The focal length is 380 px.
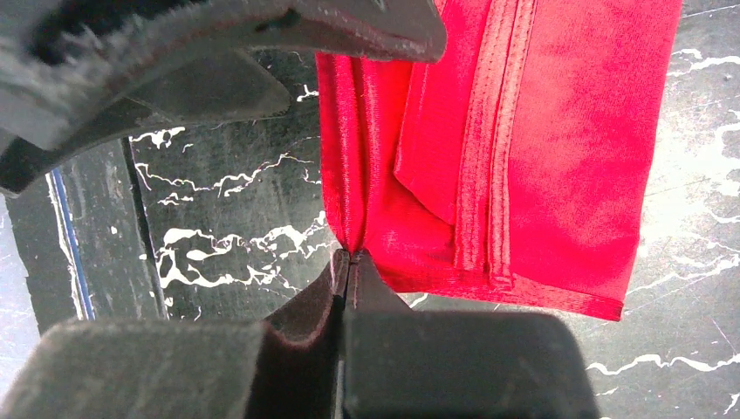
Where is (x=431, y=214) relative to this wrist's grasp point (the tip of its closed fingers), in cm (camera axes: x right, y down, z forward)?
(3.5, -1.7, 1.8)

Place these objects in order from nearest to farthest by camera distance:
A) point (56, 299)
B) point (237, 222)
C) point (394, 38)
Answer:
1. point (394, 38)
2. point (237, 222)
3. point (56, 299)

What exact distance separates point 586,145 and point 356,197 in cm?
10.5

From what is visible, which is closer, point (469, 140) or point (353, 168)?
point (353, 168)

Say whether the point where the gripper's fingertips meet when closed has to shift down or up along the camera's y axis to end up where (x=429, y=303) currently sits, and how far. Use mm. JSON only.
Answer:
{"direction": "down", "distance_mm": 30}

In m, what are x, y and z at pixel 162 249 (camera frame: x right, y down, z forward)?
(-0.140, 0.024, 0.252)

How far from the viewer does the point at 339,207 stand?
14.6 cm

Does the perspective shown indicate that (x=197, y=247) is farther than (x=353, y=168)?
Yes

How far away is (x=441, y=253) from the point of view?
0.17 metres

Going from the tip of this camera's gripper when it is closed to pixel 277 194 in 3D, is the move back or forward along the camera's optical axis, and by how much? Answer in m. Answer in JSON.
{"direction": "forward", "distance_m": 0.074}

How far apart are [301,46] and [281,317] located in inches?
2.43

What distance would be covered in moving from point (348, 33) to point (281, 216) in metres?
0.15

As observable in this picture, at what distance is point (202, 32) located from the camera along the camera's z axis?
0.197 ft

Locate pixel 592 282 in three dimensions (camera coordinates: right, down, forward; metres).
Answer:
(0.098, 0.031, 0.167)

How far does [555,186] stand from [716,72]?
8.1 cm

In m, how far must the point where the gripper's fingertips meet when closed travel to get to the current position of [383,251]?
0.02

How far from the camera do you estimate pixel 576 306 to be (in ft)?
0.56

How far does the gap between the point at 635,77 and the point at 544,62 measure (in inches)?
1.47

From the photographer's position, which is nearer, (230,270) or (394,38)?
(394,38)

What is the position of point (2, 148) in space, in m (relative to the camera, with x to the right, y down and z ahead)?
(-0.119, -0.021, 0.122)

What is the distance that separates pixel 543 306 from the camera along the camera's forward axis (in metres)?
0.17

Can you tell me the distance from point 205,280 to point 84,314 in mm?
116

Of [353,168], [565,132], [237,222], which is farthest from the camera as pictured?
[237,222]

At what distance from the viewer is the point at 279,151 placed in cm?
21.9

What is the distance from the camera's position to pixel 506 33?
0.538ft

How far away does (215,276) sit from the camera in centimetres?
24.4

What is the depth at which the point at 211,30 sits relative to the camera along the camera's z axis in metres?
0.06
